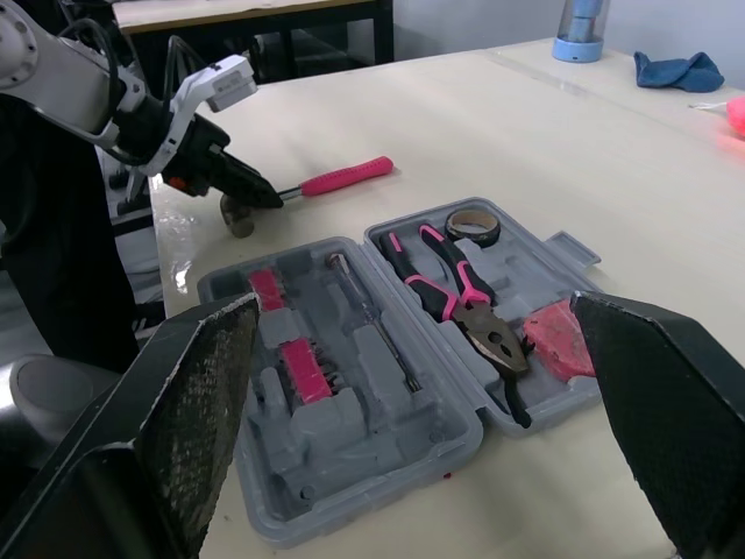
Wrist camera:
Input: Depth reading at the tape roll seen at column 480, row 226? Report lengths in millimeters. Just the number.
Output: 364
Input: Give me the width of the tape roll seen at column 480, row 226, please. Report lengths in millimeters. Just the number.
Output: 43
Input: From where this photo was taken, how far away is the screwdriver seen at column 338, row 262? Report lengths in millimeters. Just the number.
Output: 342
